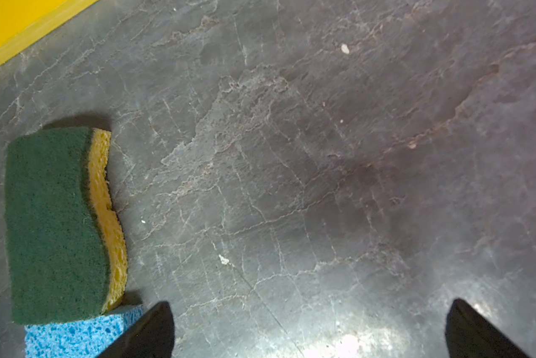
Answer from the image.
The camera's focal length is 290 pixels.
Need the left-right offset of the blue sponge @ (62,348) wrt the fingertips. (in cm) left by 14.8 cm
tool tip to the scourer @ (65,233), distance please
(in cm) around 16.3 cm
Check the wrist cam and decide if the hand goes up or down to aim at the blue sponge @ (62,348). down
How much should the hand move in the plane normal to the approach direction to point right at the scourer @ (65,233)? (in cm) left by 14.3 cm, down by 2.9 cm
